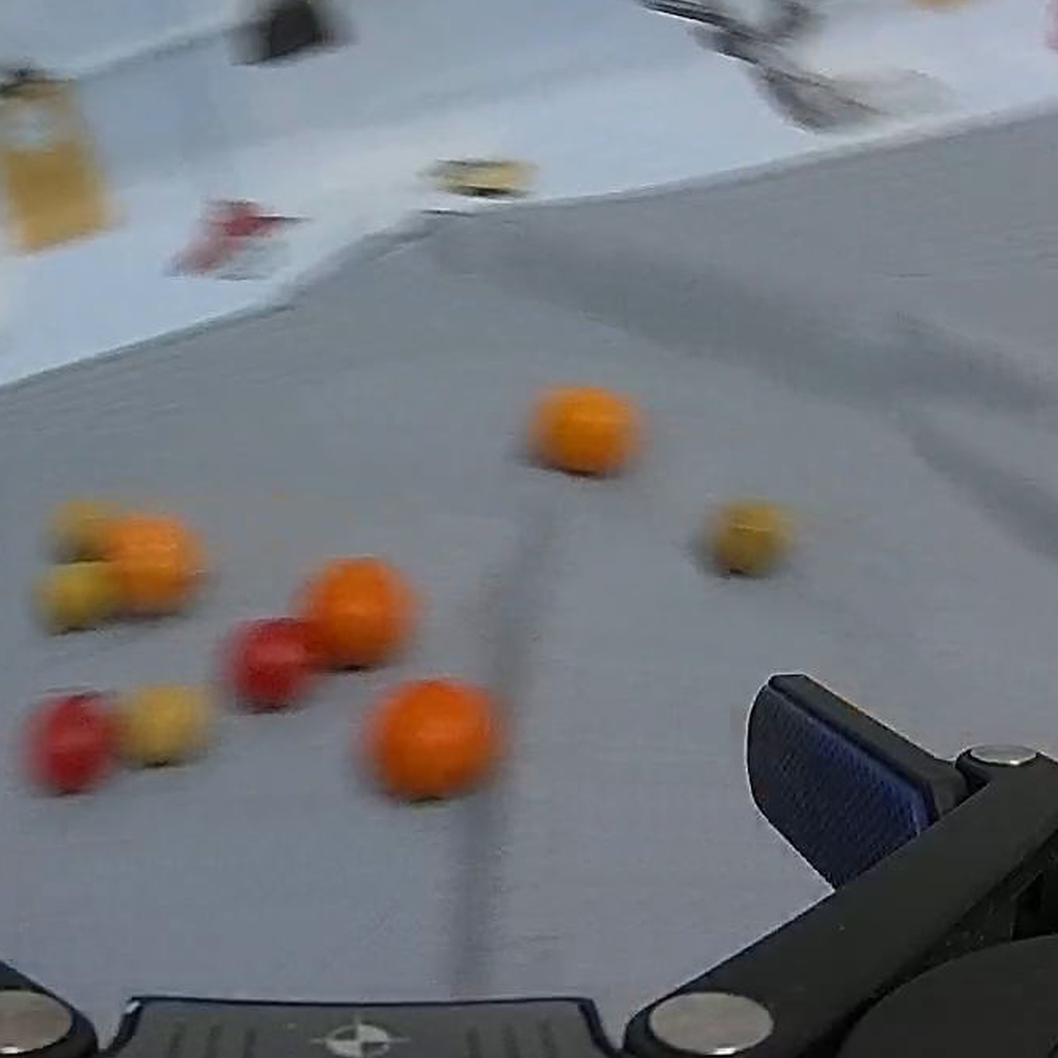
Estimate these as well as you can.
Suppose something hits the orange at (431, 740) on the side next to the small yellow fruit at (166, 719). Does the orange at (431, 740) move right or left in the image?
right
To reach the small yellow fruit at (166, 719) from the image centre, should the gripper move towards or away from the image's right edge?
away from
